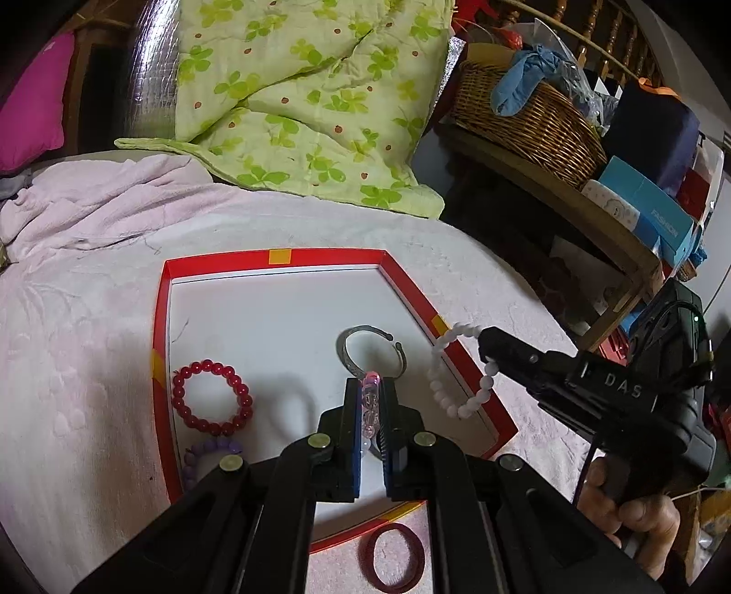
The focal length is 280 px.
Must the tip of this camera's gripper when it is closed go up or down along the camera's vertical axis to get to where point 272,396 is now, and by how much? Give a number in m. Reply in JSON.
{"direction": "down", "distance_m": 0.027}

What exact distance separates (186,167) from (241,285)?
30.1cm

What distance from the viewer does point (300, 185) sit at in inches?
20.34

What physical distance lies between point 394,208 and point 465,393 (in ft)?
1.475

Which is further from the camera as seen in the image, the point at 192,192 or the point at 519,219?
the point at 519,219

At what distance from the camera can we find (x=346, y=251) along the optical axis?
13.06 inches

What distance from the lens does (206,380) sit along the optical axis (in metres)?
0.185

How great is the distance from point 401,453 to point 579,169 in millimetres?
825

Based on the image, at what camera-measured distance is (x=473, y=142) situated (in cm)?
65.7

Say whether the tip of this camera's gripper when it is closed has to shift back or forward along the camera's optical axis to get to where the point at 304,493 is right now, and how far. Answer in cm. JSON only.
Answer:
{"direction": "back", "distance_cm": 7.4}

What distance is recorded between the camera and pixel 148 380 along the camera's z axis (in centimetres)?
17.0

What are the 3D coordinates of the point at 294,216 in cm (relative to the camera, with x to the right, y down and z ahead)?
(-11.7, -16.2, 43.8)

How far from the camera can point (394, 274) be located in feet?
1.140

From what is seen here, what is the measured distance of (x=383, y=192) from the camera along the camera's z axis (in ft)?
1.922

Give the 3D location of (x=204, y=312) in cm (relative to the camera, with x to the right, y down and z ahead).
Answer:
(-14.8, -0.1, 22.8)

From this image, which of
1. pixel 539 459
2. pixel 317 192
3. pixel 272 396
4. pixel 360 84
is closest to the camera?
pixel 272 396

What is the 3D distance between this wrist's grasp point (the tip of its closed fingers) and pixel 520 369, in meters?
0.094

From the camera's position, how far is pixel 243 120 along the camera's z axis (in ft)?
1.754

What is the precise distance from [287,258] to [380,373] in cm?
16.1

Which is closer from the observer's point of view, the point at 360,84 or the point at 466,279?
the point at 466,279

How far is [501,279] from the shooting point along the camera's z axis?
0.527 metres

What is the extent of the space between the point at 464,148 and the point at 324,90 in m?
0.456

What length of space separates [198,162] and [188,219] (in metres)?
0.156

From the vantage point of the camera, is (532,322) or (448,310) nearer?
(448,310)

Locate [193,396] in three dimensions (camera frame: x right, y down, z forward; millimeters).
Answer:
(-126, 61, 172)

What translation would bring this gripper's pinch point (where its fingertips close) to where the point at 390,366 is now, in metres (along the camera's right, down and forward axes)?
(0.024, 0.014, 0.126)

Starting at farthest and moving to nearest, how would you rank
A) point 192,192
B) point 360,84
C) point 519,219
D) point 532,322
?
point 519,219, point 360,84, point 532,322, point 192,192
